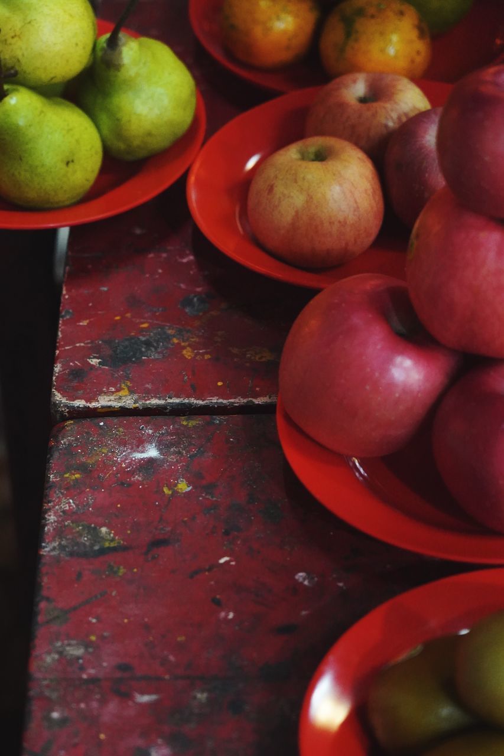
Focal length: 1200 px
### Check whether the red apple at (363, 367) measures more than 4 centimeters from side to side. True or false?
true

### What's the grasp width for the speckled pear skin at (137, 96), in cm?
The speckled pear skin at (137, 96) is approximately 7.3 centimeters in width.

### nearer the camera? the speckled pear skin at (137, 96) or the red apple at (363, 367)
Measured from the camera, the closer of the speckled pear skin at (137, 96) and the red apple at (363, 367) is the red apple.

